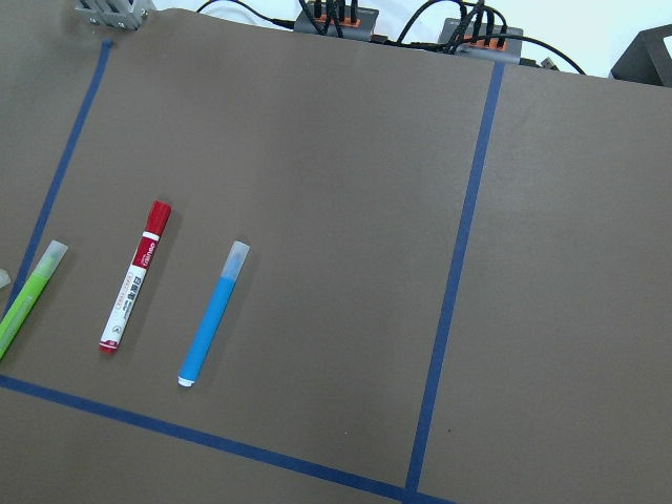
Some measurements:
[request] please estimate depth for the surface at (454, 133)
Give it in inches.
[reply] approx. 18.0 in
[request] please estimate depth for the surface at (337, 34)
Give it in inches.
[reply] approx. 21.9 in
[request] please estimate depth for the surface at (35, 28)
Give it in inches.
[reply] approx. 20.9 in
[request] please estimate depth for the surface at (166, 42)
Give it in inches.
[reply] approx. 20.1 in
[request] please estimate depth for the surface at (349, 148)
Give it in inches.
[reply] approx. 18.2 in
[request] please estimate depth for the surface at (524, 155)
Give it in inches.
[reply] approx. 17.5 in
